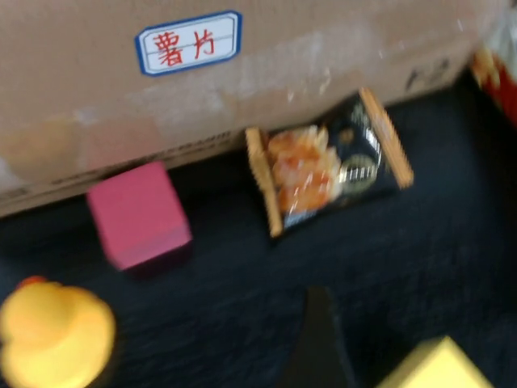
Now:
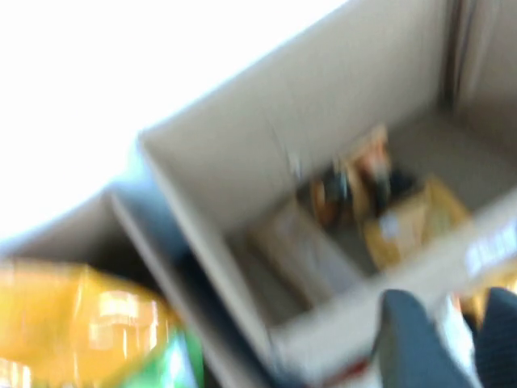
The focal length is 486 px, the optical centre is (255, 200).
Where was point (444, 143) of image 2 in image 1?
out of view
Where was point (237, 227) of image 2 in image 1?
out of view
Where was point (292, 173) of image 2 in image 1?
out of view
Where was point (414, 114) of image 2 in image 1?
out of view
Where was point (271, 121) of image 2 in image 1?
out of view
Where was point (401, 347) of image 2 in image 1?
on the gripper
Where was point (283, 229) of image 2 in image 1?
out of view
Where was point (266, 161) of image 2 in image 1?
out of view
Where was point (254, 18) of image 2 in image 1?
out of view
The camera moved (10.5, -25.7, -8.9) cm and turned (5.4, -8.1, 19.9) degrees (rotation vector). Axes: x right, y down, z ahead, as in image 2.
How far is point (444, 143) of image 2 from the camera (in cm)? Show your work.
Same point in image 1: out of view, so can't triangulate
Estimated depth ≈ 52.7 cm
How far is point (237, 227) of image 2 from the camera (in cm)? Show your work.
Same point in image 1: out of view, so can't triangulate
Estimated depth ≈ 53.4 cm
